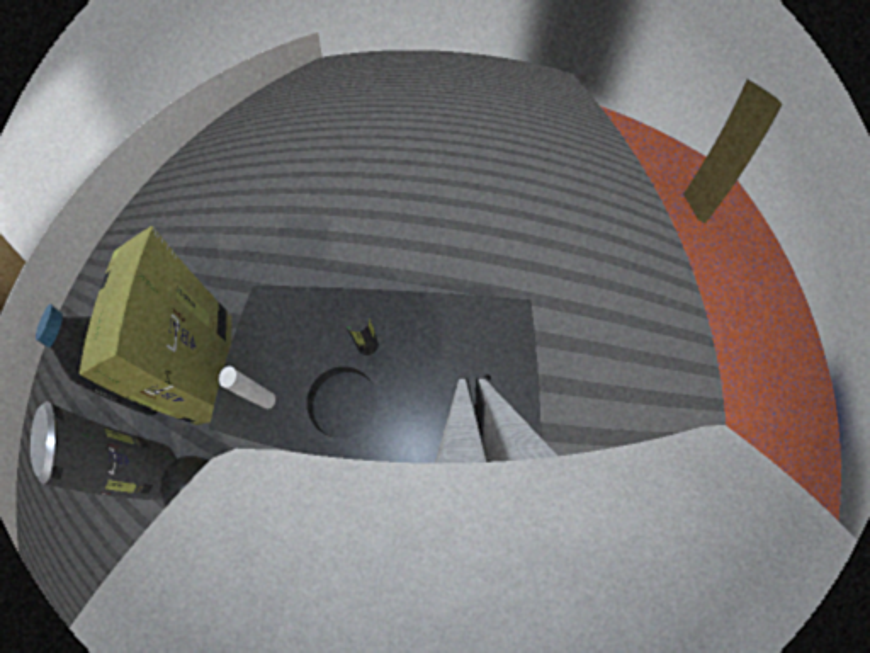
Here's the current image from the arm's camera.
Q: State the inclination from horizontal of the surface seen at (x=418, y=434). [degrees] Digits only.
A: 0
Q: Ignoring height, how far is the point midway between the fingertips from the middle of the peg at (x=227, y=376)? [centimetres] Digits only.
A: 12
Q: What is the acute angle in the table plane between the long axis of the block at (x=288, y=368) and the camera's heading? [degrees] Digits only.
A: 89
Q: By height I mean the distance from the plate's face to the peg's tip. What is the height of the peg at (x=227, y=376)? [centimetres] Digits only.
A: 5
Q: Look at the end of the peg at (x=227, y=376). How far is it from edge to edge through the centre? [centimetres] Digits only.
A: 1
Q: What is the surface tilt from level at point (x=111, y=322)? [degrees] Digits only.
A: 1
